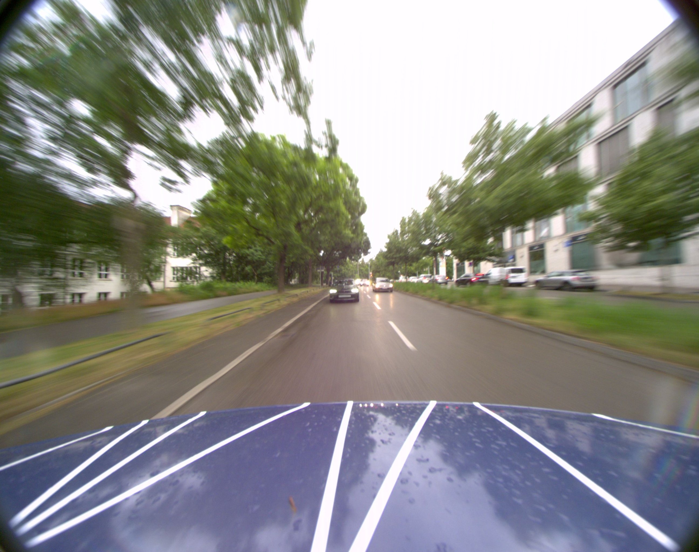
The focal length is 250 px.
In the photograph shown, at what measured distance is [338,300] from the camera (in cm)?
1419

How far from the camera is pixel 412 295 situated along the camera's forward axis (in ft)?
60.9

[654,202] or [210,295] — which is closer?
[654,202]

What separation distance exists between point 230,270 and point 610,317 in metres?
39.7

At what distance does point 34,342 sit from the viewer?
19.9ft

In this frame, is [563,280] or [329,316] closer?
[329,316]

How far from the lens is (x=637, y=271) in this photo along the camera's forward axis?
730 inches

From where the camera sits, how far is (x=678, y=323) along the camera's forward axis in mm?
4988

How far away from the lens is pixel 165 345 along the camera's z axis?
5.00 metres

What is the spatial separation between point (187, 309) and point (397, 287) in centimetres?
1910

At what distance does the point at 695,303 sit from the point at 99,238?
2405cm

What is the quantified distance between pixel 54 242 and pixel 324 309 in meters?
9.95

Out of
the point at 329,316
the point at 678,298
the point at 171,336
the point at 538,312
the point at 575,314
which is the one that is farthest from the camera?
the point at 678,298

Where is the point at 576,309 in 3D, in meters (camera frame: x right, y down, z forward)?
(6.76, 0.91, 7.35)

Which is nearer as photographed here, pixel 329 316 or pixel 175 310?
pixel 329 316

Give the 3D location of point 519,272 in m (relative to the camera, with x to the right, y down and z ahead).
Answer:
(15.23, -0.59, 22.19)

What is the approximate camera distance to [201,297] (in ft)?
49.3

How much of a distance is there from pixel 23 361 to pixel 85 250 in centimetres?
780

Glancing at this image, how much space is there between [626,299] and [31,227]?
24.4 metres

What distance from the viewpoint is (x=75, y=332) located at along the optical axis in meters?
7.08

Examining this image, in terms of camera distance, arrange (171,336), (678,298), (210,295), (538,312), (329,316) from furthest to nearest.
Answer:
(210,295), (678,298), (329,316), (538,312), (171,336)

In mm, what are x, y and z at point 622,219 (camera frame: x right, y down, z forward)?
(13673, -2986, 12380)

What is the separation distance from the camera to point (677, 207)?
11761 millimetres
